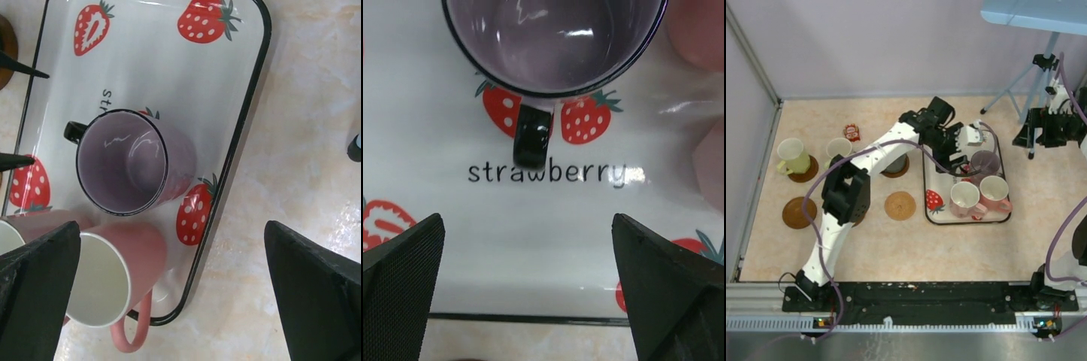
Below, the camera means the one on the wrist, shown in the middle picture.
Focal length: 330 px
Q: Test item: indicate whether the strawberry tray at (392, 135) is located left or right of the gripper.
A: left
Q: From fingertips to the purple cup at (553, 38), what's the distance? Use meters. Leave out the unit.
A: 0.122
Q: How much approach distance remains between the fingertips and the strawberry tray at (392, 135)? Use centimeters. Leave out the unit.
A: 8.9
